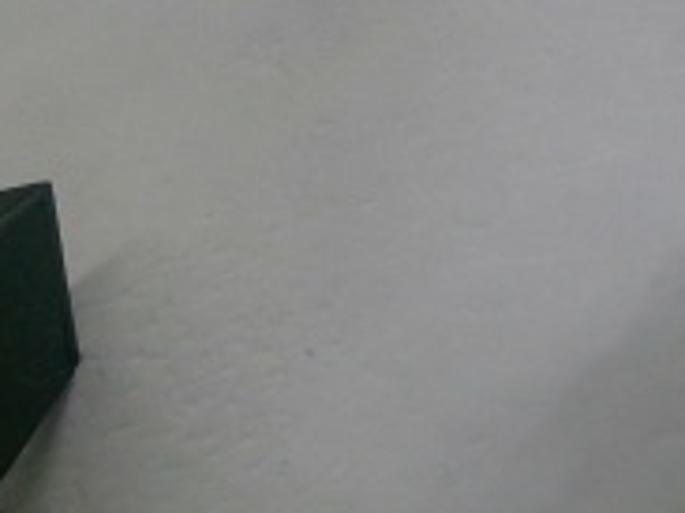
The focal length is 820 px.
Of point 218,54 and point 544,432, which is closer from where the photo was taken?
point 544,432

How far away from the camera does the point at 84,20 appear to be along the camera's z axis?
0.119m

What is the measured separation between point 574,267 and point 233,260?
4.3 cm

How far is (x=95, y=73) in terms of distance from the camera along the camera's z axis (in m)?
0.116

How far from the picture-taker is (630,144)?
0.355ft

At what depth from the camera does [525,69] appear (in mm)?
113

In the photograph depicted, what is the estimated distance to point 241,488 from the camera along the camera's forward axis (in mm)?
93

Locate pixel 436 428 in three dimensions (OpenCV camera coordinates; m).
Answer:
(0.011, 0.020, 0.094)

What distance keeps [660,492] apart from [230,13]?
0.086m

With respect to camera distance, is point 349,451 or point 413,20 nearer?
point 349,451

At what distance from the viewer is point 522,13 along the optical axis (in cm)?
11.7

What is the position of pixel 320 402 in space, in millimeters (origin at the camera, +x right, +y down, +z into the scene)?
(-2, 17, 96)

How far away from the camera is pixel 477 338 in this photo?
9.8 cm

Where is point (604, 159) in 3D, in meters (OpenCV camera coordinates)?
(0.035, -0.013, 0.107)

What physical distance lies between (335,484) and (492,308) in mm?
28

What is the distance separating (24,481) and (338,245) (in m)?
0.045

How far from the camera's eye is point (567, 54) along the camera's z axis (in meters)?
0.114

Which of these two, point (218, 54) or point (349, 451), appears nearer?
point (349, 451)

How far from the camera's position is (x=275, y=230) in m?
0.105

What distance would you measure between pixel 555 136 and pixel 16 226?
0.224 ft

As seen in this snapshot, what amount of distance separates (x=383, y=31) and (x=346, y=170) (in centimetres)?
2.3
